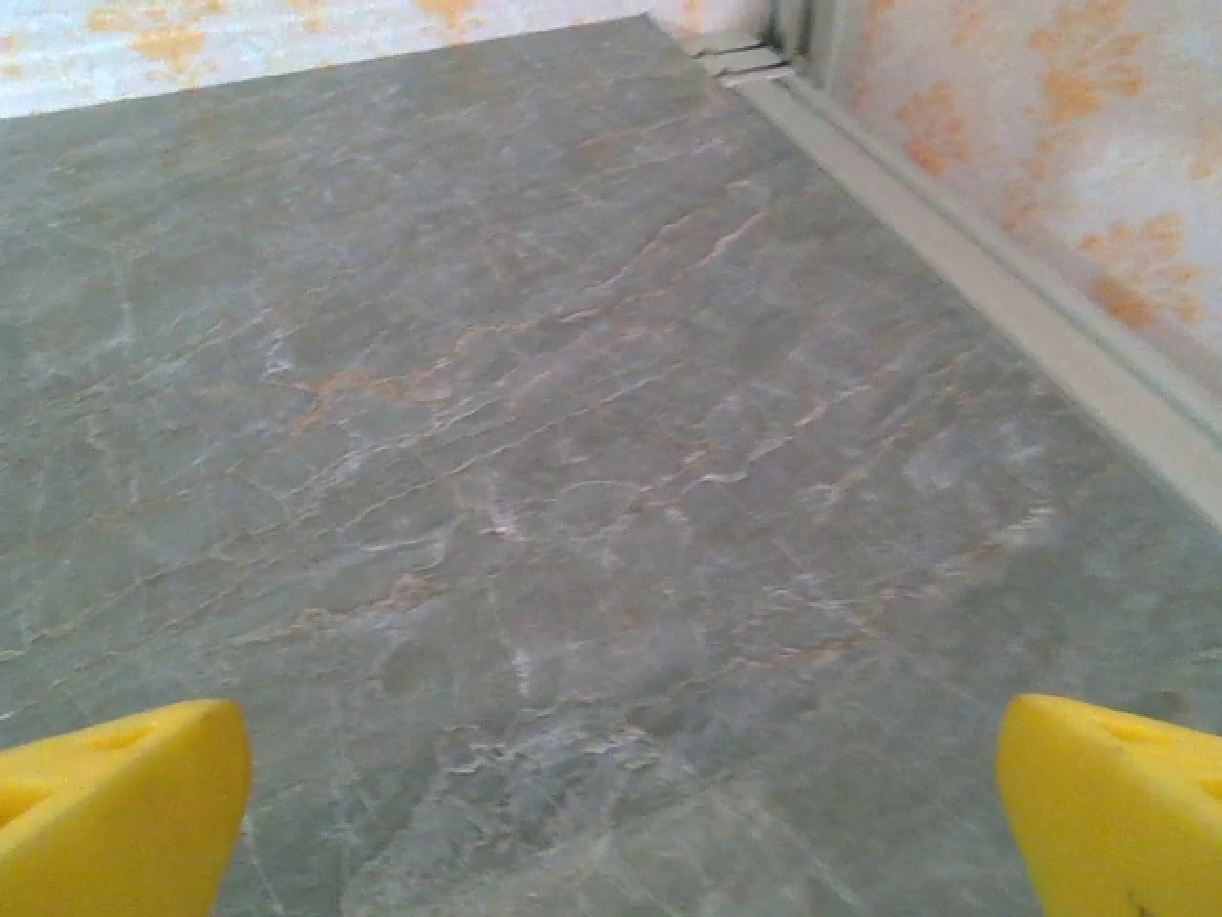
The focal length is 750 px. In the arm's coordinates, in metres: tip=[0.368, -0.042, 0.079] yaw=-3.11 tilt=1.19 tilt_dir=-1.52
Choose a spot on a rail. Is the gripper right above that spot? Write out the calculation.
Rail: pixel (993, 287)
Going straight down, the gripper lands at: (638, 868)
Error right in the image ≈ 0.136 m
Error up in the image ≈ 0.196 m
Image right, in the arm's axes = (cos(yaw), sin(yaw)) = (cos(-3.11), sin(-3.11)) = (-1.000, -0.032)
Image up, in the arm's axes = (-sin(yaw), cos(yaw)) = (0.032, -1.000)
Move = error right * image right + error up * image up = 0.136 * (-1.000, -0.032) + 0.196 * (0.032, -1.000) = (-0.130, -0.200) m
New position = tip + move = (0.368, -0.042) + (-0.130, -0.200) = (0.238, -0.242) m
Length of the move = sqrt((-0.130)^2 + (-0.200)^2) = 0.239 m
Lined up (within 0.02 m)? 0.239 >= 0.02, so no
